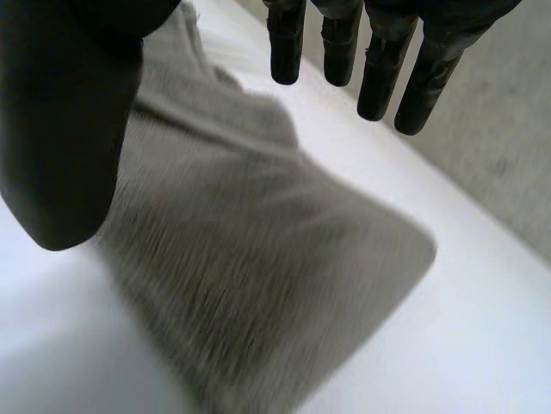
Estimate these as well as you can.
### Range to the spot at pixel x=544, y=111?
51.8cm

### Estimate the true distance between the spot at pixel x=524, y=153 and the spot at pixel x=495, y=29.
20.4cm

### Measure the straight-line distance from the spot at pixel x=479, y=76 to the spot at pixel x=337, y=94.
23.9cm

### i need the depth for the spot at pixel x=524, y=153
54.2cm

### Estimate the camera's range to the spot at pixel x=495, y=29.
53.5cm

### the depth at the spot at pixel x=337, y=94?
65.3cm

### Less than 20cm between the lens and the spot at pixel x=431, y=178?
no

